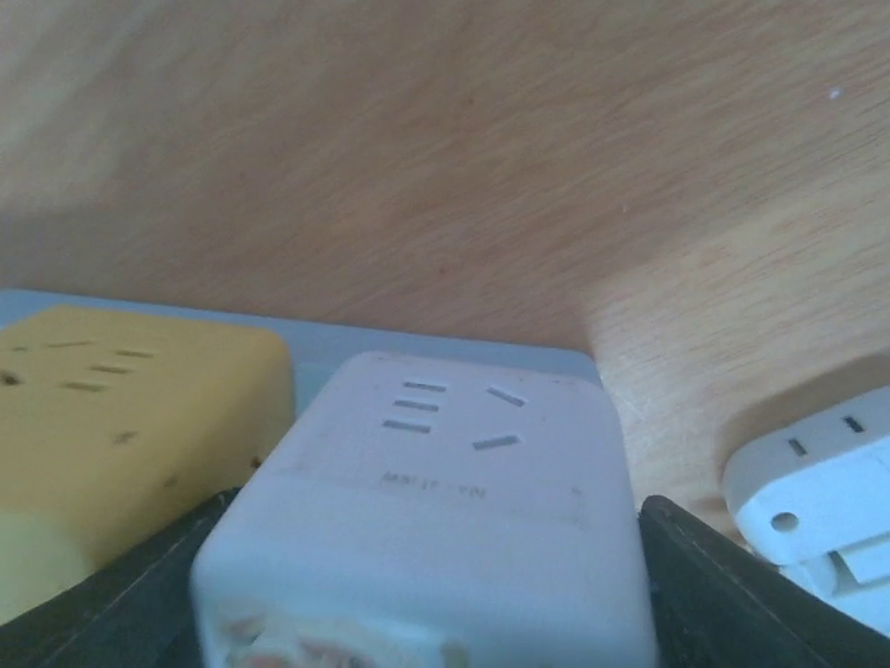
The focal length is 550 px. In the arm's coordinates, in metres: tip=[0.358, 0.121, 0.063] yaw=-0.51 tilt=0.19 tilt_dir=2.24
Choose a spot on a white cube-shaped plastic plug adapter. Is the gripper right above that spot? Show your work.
White cube-shaped plastic plug adapter: pixel (431, 480)
Where the gripper would land: (481, 384)
Gap right in the image ~ 0.000 m
Gap up in the image ~ 0.017 m (as if seen from straight overhead; perspective puts the point's pixel below the landing spot)
Image right, in the arm's axes = (cos(yaw), sin(yaw)) = (cos(-0.51), sin(-0.51)) = (0.873, -0.488)
Image up, in the arm's axes = (-sin(yaw), cos(yaw)) = (0.488, 0.873)
Move = gap right * image right + gap up * image up = 0.000 * (0.873, -0.488) + 0.017 * (0.488, 0.873) = (0.008, 0.015) m
New position = tip + move = (0.358, 0.121) + (0.008, 0.015) = (0.366, 0.136) m
Length of the move = sqrt(0.008**2 + 0.015**2) = 0.017 m
Lined up (within 0.02 m)? 0.017 < 0.02, so yes
